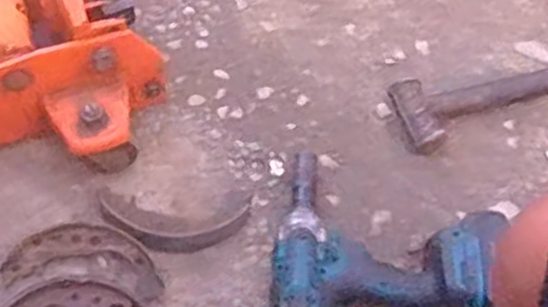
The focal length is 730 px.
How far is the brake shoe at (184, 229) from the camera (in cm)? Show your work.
Edge pixels: (99, 211), (250, 214)
Physical span across the line of sight ≈ 16.6 cm
Span in the image = √((250 - 99)² + (214 - 211)²) = 151 px
Distance from the camera = focal length · physical span / span in the image = 730 · 16.6 / 151 = 80.3 cm
